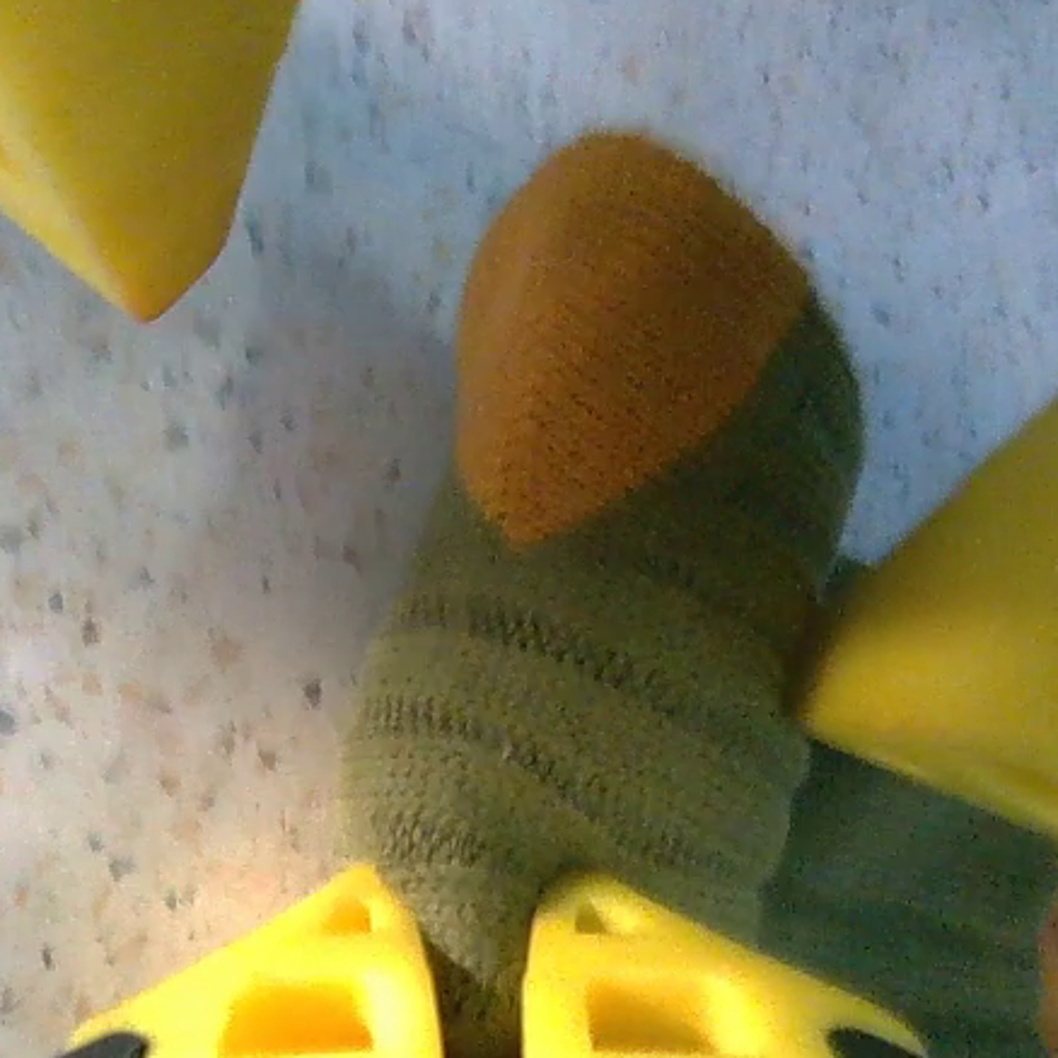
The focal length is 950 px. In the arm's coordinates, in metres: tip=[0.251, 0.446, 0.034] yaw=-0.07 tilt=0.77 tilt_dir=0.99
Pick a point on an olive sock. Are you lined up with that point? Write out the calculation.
Olive sock: pixel (602, 694)
Going straight down, the gripper lands at: (394, 875)
Error right in the image ≈ 0.009 m
Error up in the image ≈ 0.020 m
Image right, in the arm's axes = (cos(yaw), sin(yaw)) = (cos(-0.07), sin(-0.07)) = (0.998, -0.070)
Image up, in the arm's axes = (-sin(yaw), cos(yaw)) = (0.070, 0.998)
Move = error right × image right + error up × image up = 0.009 × (0.998, -0.070) + 0.020 × (0.070, 0.998) = (0.010, 0.019) m
New position = tip + move = (0.251, 0.446) + (0.010, 0.019) = (0.261, 0.465) m
Distance to move = √(0.010² + 0.019²) = 0.021 m
Lined up (within 0.02 m)? 0.021 ≥ 0.02, so no
